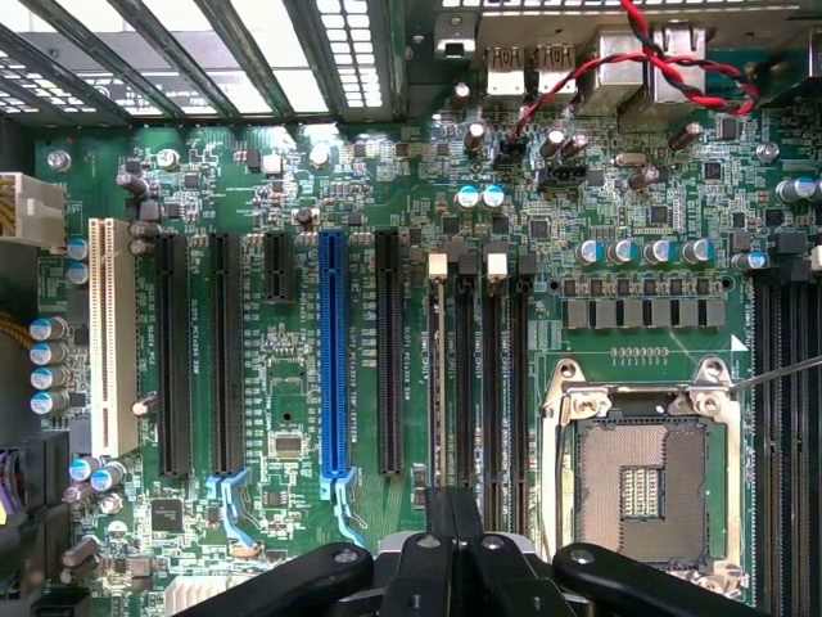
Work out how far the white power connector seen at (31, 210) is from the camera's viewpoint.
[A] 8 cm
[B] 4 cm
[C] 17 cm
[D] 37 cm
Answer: C
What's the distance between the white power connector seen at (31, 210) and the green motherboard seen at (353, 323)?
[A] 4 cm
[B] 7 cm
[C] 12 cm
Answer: C
